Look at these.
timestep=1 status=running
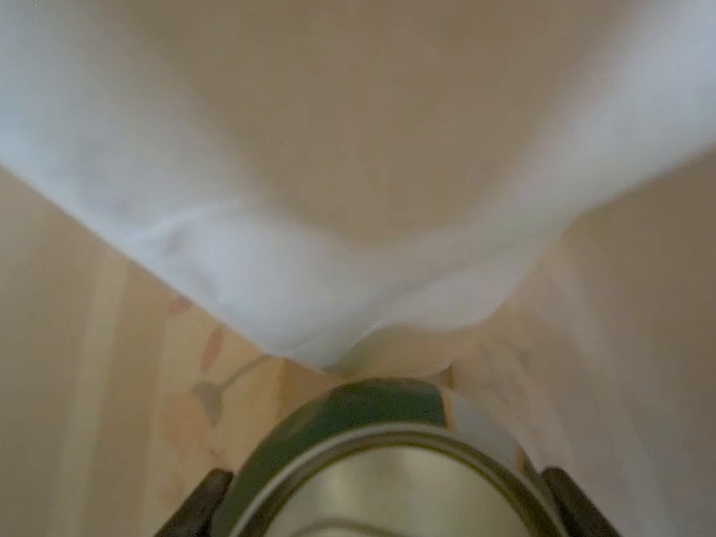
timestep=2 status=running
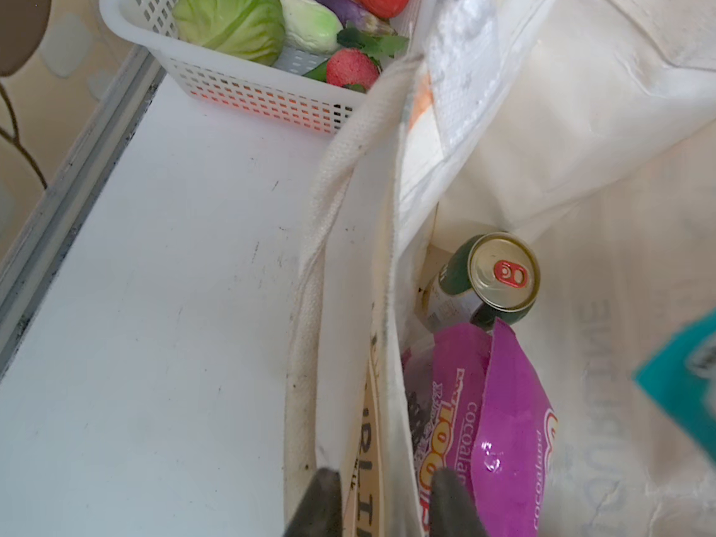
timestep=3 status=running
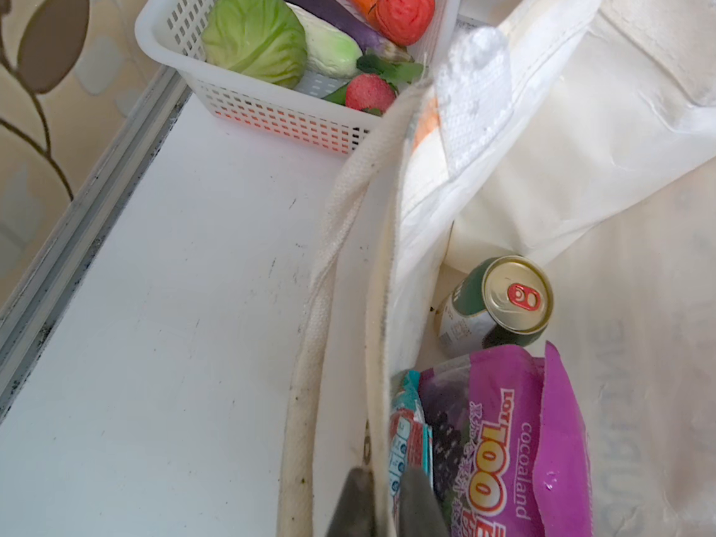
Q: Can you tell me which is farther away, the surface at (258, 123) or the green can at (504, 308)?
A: The surface at (258, 123)
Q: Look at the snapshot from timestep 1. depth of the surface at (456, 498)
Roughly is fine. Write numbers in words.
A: Six centimetres
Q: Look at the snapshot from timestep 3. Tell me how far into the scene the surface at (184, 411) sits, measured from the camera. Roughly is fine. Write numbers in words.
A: Thirty-five centimetres
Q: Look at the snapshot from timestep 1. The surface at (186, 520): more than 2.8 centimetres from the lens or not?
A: Yep
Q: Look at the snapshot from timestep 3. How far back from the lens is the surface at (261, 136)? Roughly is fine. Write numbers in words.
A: Forty-six centimetres
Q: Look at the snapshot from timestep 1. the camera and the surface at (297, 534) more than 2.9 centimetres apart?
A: Yep
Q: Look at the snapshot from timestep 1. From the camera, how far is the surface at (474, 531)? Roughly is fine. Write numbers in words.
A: Six centimetres
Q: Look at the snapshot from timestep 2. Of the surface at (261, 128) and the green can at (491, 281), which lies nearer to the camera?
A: The green can at (491, 281)
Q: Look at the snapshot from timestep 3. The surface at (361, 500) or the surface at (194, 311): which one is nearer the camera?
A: The surface at (361, 500)
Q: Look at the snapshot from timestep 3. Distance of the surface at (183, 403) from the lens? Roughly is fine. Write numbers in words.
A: Thirty-six centimetres
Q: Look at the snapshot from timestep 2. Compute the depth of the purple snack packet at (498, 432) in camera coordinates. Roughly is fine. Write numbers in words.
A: Twenty-two centimetres
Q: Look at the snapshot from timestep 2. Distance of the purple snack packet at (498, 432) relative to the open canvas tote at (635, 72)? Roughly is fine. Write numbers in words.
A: Seventeen centimetres
